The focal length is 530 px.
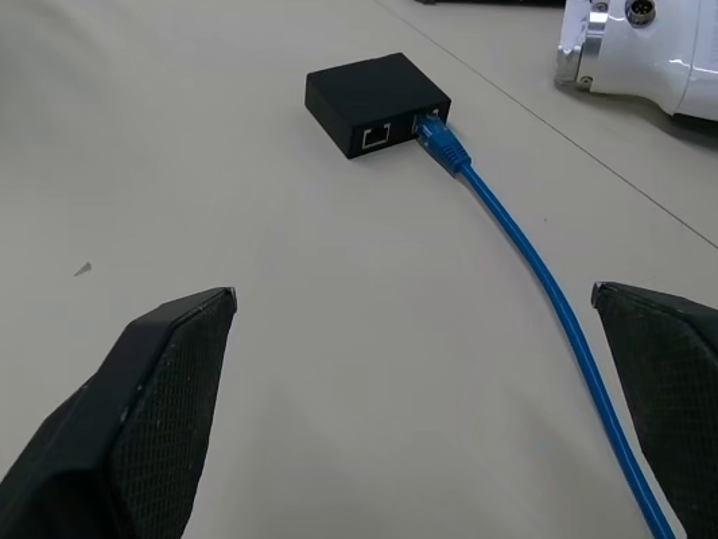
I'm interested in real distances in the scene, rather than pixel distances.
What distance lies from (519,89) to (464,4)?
0.10 meters

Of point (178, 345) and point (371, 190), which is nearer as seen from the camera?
point (178, 345)

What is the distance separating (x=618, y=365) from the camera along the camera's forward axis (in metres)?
0.10

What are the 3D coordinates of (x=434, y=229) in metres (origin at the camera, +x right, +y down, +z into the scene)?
(0.031, -0.017, 0.221)

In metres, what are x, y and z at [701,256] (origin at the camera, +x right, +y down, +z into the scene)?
(0.151, -0.006, 0.232)

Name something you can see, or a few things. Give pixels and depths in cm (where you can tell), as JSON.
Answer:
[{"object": "plug", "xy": [433, 136], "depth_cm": 24.2}, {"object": "blue cable", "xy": [542, 271]}]

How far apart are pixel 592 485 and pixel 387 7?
0.30 metres

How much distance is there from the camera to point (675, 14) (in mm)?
260

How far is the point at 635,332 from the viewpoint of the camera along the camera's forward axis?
89mm

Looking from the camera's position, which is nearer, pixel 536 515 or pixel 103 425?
pixel 103 425

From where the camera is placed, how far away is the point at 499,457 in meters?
0.16

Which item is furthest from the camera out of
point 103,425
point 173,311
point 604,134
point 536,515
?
point 604,134

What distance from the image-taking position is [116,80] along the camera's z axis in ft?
0.85

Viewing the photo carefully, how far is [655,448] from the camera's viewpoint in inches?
3.23

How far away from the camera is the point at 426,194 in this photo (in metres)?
0.23

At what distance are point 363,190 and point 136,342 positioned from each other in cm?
16.7

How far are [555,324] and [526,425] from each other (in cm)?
4.5

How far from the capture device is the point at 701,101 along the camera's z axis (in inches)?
10.02
